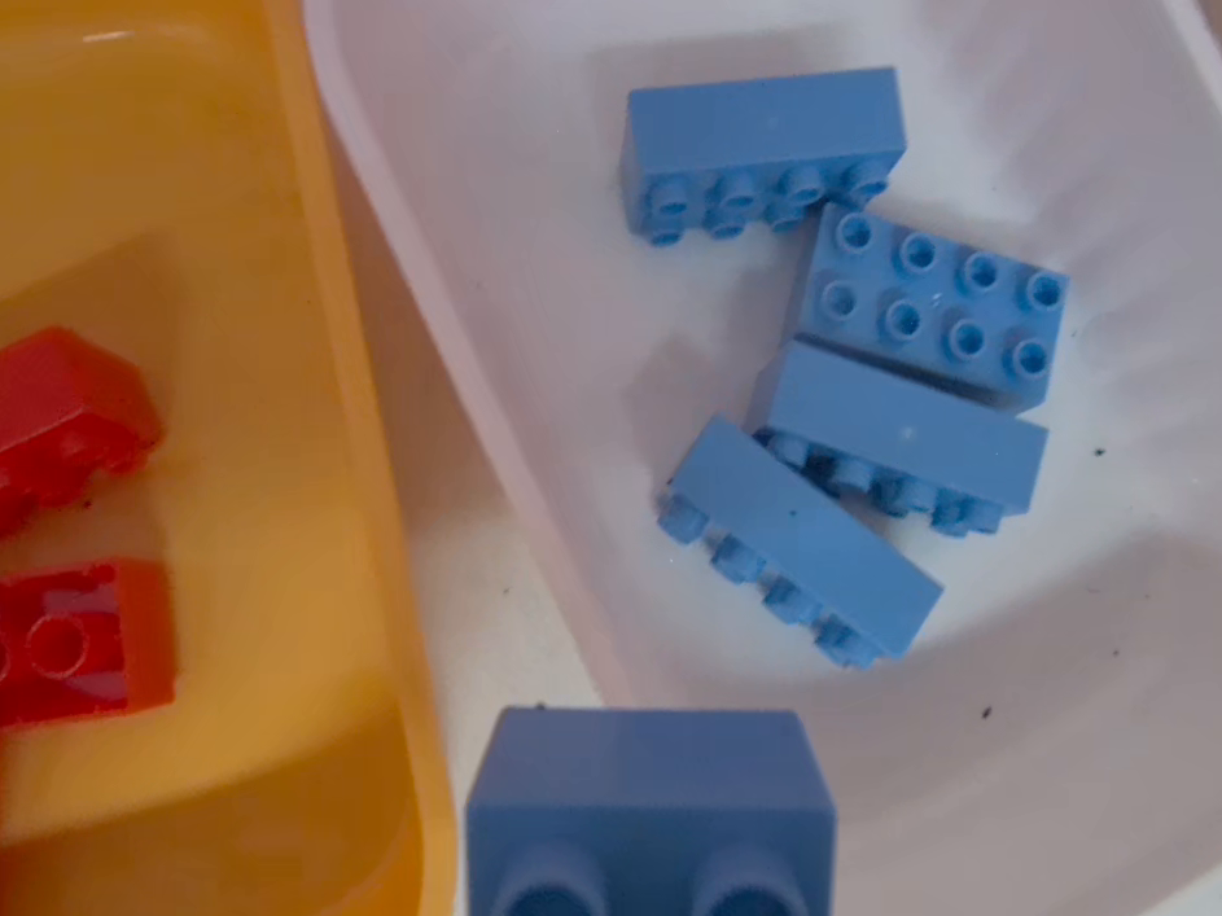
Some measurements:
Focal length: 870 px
Q: Judging by the photo, is the studs-up blue brick at pixel (645, 822) more to the left or more to the right than the light blue studded plastic brick at pixel (853, 423)?
(1) left (2) right
A: 1
Q: Is the light blue studded plastic brick at pixel (853, 423) narrow enough to fit in the gripper, which opens to 0.044 metres?
(1) Yes (2) No
A: 1
Q: Would a robot that picked up the light blue studded plastic brick at pixel (853, 423) and carried it to the studs-up blue brick at pixel (645, 822) need to move it farther from the camera or closer to the camera?
(1) closer (2) farther
A: 1
Q: In the image, is the studs-up blue brick at pixel (645, 822) up or down from the light blue studded plastic brick at pixel (853, 423)?
(1) up (2) down
A: 2
